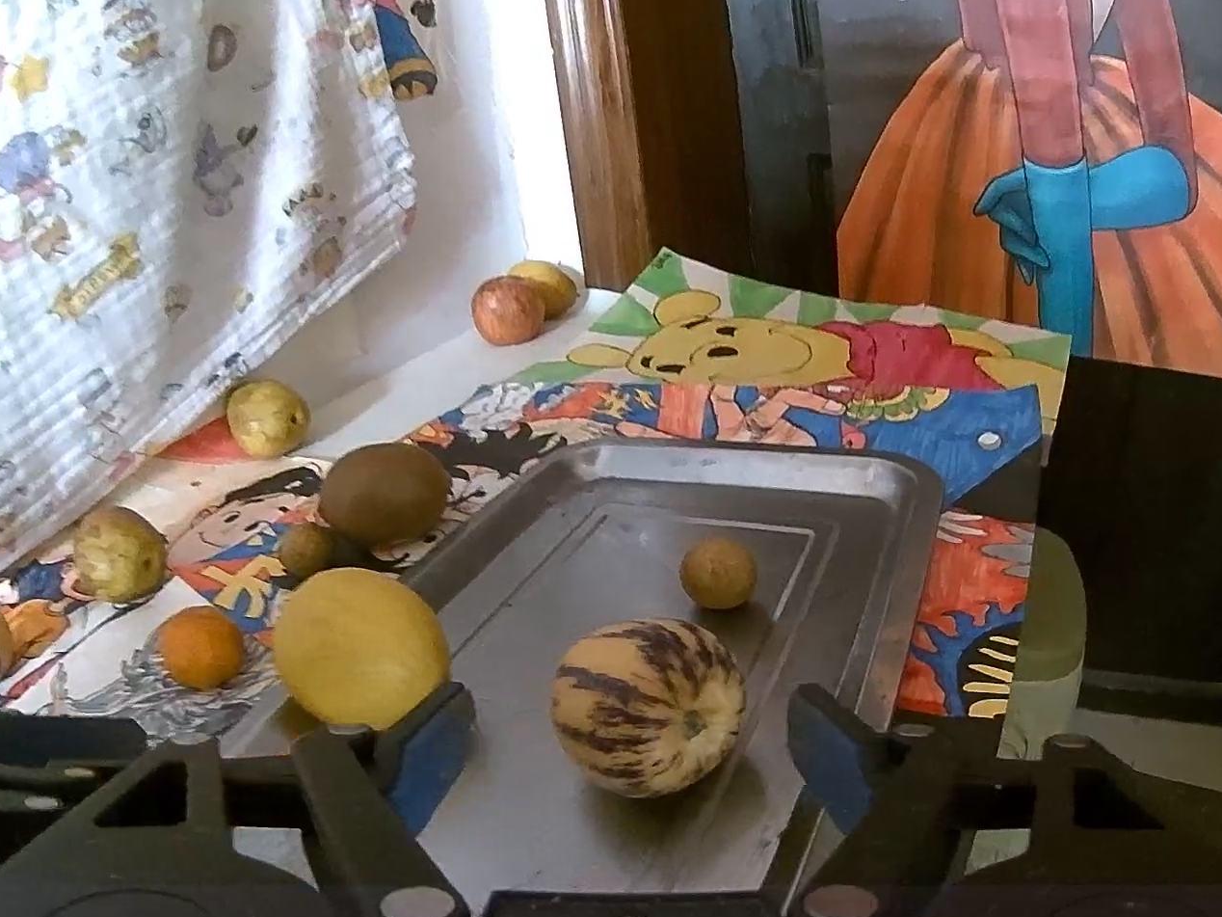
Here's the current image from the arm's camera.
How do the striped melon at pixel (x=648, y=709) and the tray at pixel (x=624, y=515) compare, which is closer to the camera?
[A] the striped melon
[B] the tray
A
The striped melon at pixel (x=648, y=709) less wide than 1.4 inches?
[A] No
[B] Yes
A
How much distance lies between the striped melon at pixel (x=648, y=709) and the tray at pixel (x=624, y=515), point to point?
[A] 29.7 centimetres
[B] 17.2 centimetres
B
